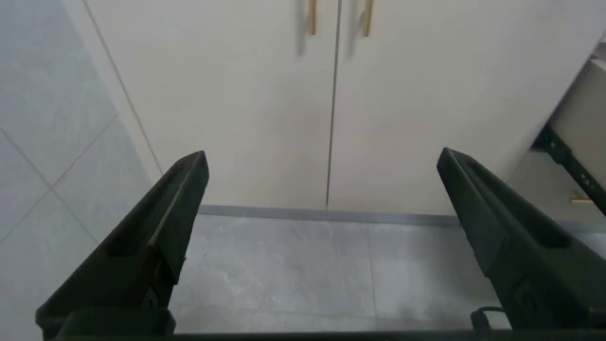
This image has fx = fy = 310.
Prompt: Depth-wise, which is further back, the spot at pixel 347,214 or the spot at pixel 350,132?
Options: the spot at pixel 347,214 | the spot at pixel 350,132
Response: the spot at pixel 347,214

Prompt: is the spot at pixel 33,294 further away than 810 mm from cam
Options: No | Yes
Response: No

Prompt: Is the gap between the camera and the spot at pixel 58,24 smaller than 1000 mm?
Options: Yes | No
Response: Yes

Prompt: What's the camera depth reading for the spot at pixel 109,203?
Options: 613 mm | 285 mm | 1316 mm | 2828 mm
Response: 613 mm

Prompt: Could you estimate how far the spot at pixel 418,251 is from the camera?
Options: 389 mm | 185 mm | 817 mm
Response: 817 mm

